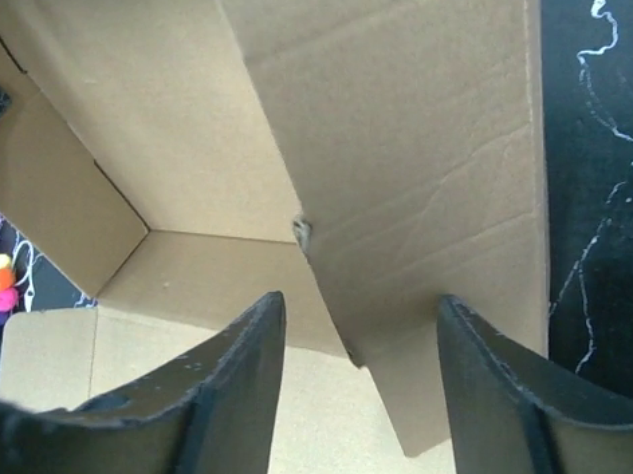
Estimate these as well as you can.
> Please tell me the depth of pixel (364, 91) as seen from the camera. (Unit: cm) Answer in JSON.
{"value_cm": 10.9}
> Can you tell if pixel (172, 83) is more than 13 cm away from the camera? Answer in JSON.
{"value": true}
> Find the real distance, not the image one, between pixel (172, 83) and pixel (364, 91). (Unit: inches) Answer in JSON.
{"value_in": 6.2}
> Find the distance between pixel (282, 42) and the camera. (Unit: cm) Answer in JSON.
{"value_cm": 10.1}
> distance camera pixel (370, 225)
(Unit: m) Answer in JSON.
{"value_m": 0.129}
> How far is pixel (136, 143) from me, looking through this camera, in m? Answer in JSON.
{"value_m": 0.289}
